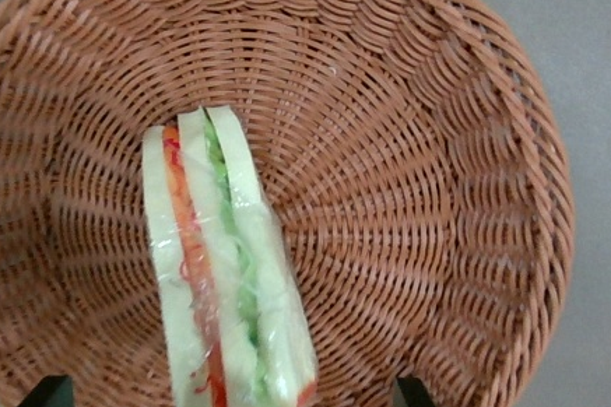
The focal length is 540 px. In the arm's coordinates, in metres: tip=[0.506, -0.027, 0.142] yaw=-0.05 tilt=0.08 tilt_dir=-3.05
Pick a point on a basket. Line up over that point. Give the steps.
Basket: pixel (442, 106)
Where the gripper would land: (249, 344)
Gap right in the picture ≈ 0.083 m
Gap up in the picture ≈ 0.082 m
Picture right, in the arm's axes = (cos(yaw), sin(yaw)) = (cos(-0.05), sin(-0.05)) = (0.999, -0.050)
Picture up, in the arm's axes = (-sin(yaw), cos(yaw)) = (0.050, 0.999)
Move = gap right × picture right + gap up × picture up = 0.083 × (0.999, -0.050) + 0.082 × (0.050, 0.999) = (0.087, 0.078) m
New position = tip + move = (0.506, -0.027) + (0.087, 0.078) = (0.593, 0.051) m
Length of the move = √(0.087² + 0.078²) = 0.117 m
Lined up to begin with (within 0.02 m)? 0.117 ≥ 0.02, so no
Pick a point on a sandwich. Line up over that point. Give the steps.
Sandwich: pixel (228, 286)
Where the gripper would land: (249, 344)
Gap right in the picture ≈ -0.010 m
Gap up in the picture ≈ 0.017 m
Picture right, in the arm's axes = (cos(yaw), sin(yaw)) = (cos(-0.05), sin(-0.05)) = (0.999, -0.050)
Picture up, in the arm's axes = (-sin(yaw), cos(yaw)) = (0.050, 0.999)
Move = gap right × picture right + gap up × picture up = -0.010 × (0.999, -0.050) + 0.017 × (0.050, 0.999) = (-0.009, 0.017) m
New position = tip + move = (0.506, -0.027) + (-0.009, 0.017) = (0.497, -0.010) m
Length of the move = √((-0.009)² + 0.017²) = 0.019 m
Lined up to begin with (within 0.02 m)? 0.019 < 0.02, so yes
